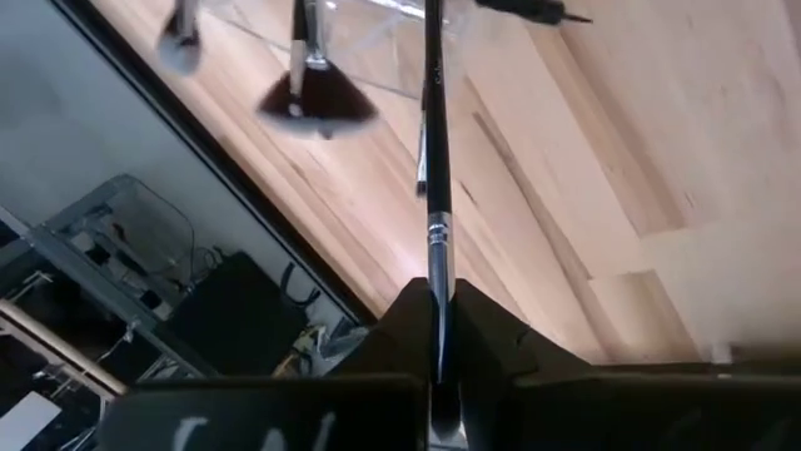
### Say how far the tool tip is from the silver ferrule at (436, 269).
1.8 cm

